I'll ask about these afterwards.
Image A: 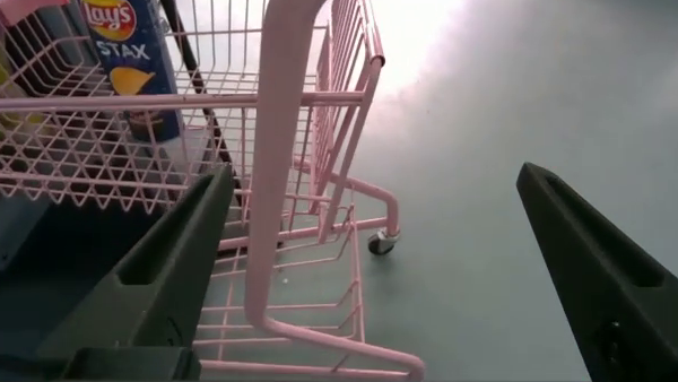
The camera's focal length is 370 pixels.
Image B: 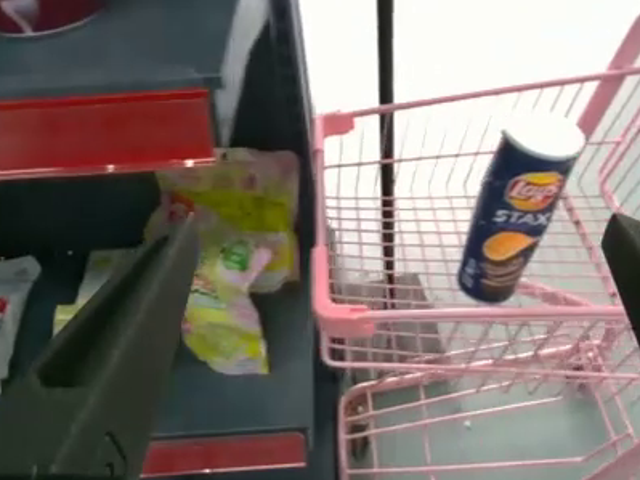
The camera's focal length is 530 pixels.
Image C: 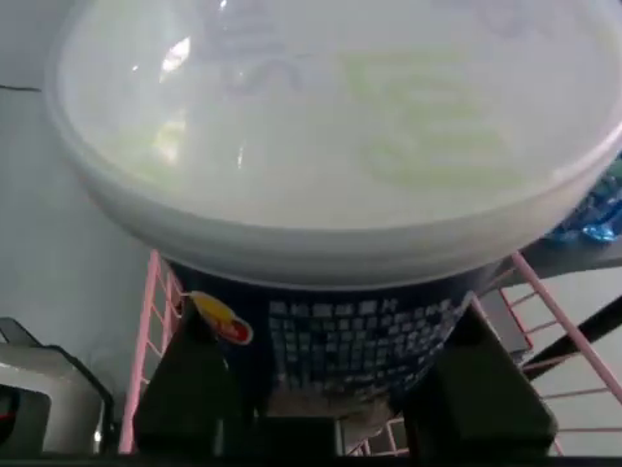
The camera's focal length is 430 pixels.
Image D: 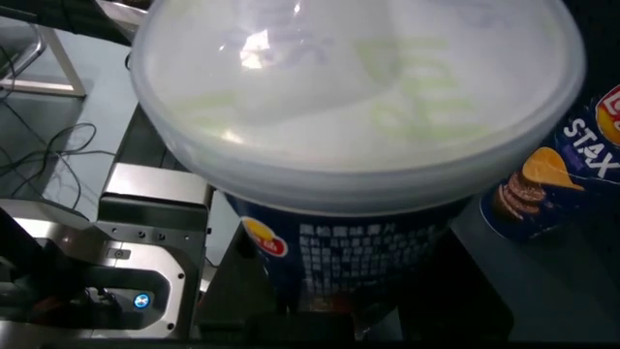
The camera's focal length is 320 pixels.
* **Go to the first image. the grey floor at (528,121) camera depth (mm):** 1405
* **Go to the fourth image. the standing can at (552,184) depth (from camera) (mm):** 268
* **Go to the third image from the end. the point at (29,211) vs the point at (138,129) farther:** point at (29,211)
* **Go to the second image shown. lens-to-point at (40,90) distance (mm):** 273
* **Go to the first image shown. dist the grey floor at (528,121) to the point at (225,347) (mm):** 1296
